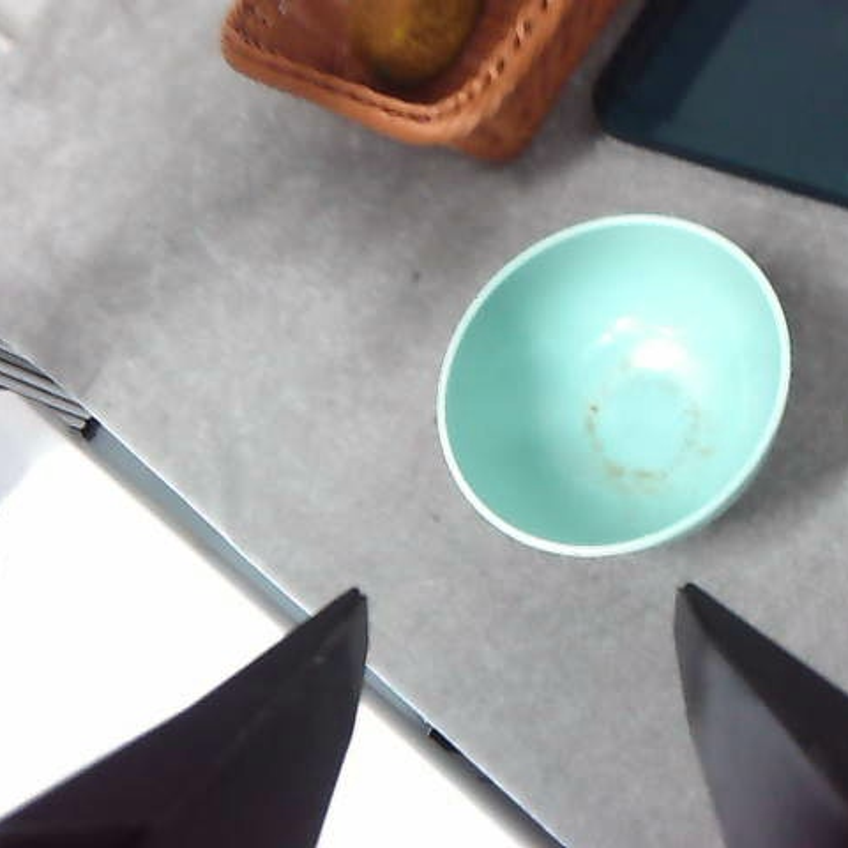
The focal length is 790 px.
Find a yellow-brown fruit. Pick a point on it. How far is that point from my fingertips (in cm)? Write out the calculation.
Where the fingertips would meet: at (523, 612), depth ≈ 12.3 cm
Yellow-brown fruit: at (412, 32), depth ≈ 38.9 cm
Ahead = object depth - fingertip depth = 38.9 - 12.3 = 26.6 cm
Right of the fingertips ≈ -5.2 cm
Down from the fingertips ≈ -21.9 cm
Distance = sqrt(ahead^2 + right^2 + down^2) = sqrt(26.6^2 + (-5.2)^2 + (-21.9)^2) = 34.8 cm
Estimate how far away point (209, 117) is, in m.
0.49
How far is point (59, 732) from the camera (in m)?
0.38
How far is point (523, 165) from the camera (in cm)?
37.7
